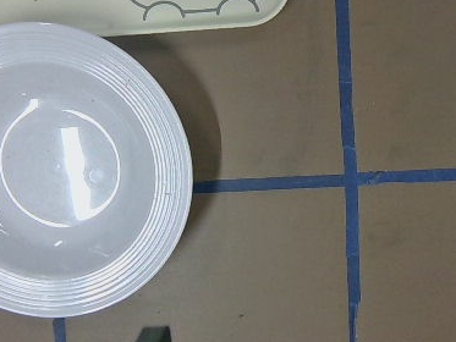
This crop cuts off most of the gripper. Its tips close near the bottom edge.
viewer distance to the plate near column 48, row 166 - 446 millimetres.
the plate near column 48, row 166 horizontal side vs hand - Left.
